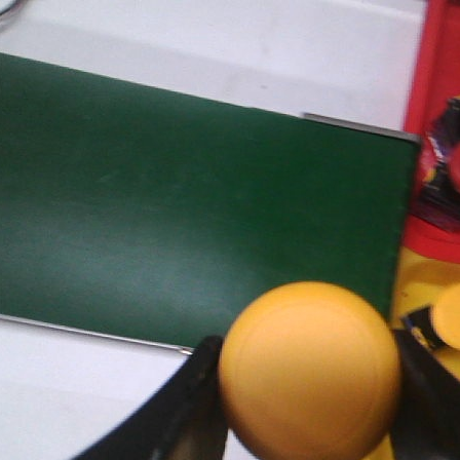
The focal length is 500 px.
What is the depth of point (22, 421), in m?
0.32
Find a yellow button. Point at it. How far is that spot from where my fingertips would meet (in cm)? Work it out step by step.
Where the fingertips would meet: pixel (315, 373), depth: about 11.7 cm
Yellow button: pixel (309, 363), depth: about 9.6 cm
Forward = object depth - fingertip depth = 9.6 - 11.7 = -2.1 cm
Right of the fingertips: about -0.2 cm
Down from the fingertips: about -0.7 cm
Straight-line distance = sqrt(forward^2 + right^2 + down^2) = sqrt((-2.1)^2 + (-0.2)^2 + (-0.7)^2) = 2.2 cm
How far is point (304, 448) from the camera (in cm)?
9.3
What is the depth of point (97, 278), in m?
0.28
